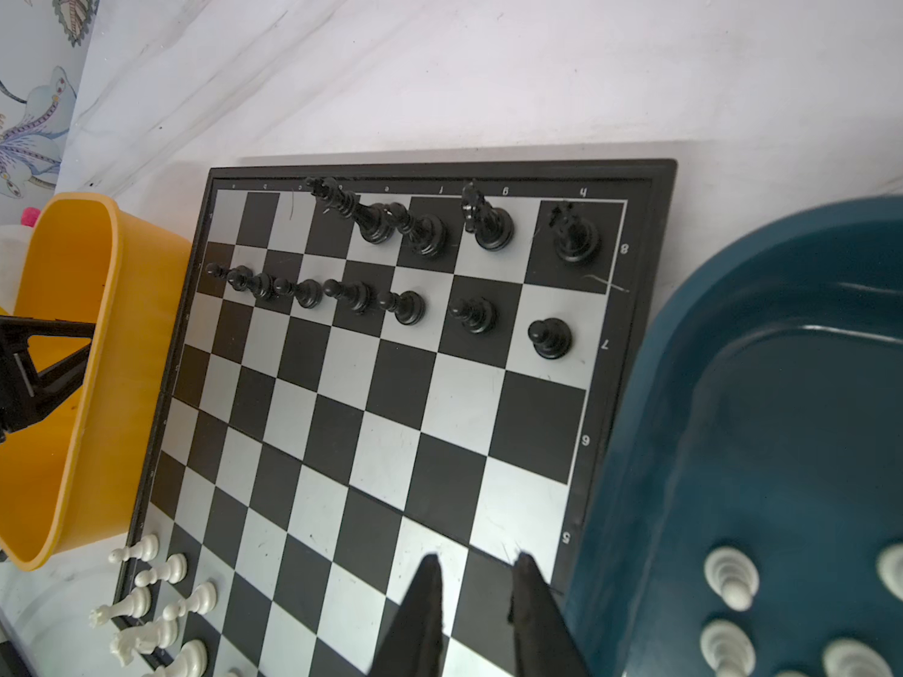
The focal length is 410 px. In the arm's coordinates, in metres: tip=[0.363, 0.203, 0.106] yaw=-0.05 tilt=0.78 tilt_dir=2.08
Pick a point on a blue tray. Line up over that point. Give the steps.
Blue tray: at (845, 407)
Where the gripper would land: (555, 512)
Gap right in the picture ≈ 0.095 m
Gap up in the picture ≈ 0.036 m
Picture right, in the arm's axes = (cos(yaw), sin(yaw)) = (cos(-0.05), sin(-0.05)) = (0.999, -0.050)
Picture up, in the arm's axes = (-sin(yaw), cos(yaw)) = (0.050, 0.999)
Move = gap right × picture right + gap up × picture up = 0.095 × (0.999, -0.050) + 0.036 × (0.050, 0.999) = (0.097, 0.031) m
New position = tip + move = (0.363, 0.203) + (0.097, 0.031) = (0.460, 0.234) m
Distance to move = √(0.097² + 0.031²) = 0.102 m
Lined up to begin with (within 0.02 m)? 0.102 ≥ 0.02, so no
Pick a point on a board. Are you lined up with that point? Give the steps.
Board: at (356, 443)
Where the gripper would land: (555, 512)
Gap right in the picture ≈ -0.102 m
Gap up in the picture ≈ 0.023 m
Picture right, in the arm's axes = (cos(yaw), sin(yaw)) = (cos(-0.05), sin(-0.05)) = (0.999, -0.050)
Picture up, in the arm's axes = (-sin(yaw), cos(yaw)) = (0.050, 0.999)
Move = gap right × picture right + gap up × picture up = -0.102 × (0.999, -0.050) + 0.023 × (0.050, 0.999) = (-0.101, 0.028) m
New position = tip + move = (0.363, 0.203) + (-0.101, 0.028) = (0.262, 0.231) m
Distance to move = √((-0.101)² + 0.028²) = 0.105 m
Lined up (within 0.02 m)? 0.105 ≥ 0.02, so no
